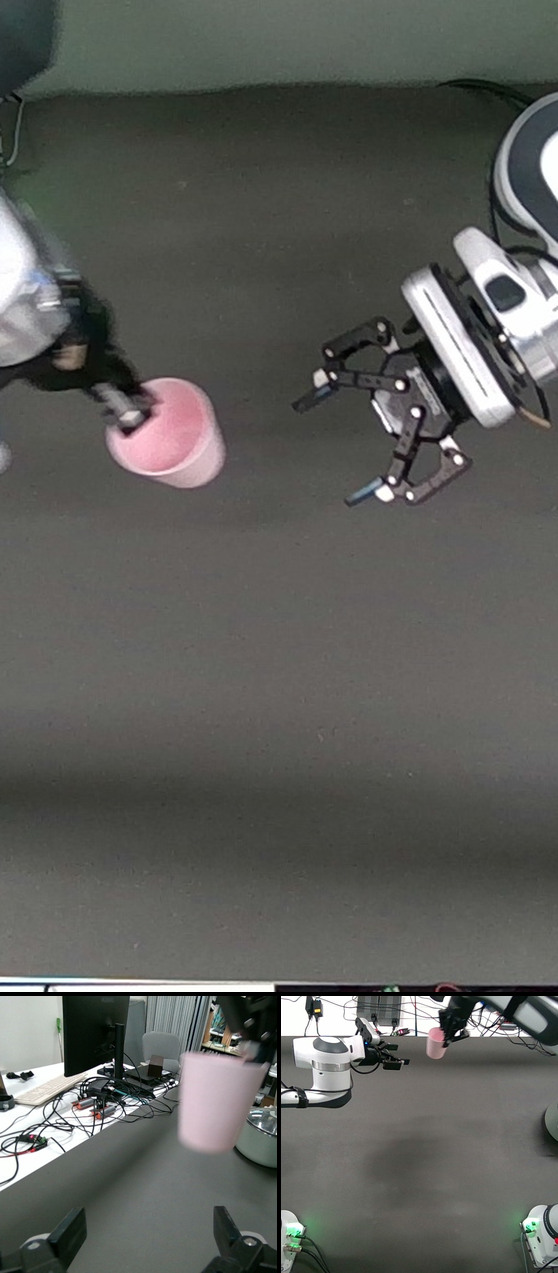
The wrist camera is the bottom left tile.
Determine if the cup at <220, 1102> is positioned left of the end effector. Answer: no
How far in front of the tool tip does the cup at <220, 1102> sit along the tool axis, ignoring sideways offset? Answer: Roughly 14.9 cm ahead of the tips.
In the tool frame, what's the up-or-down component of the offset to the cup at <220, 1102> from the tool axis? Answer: Move 9.6 cm up.
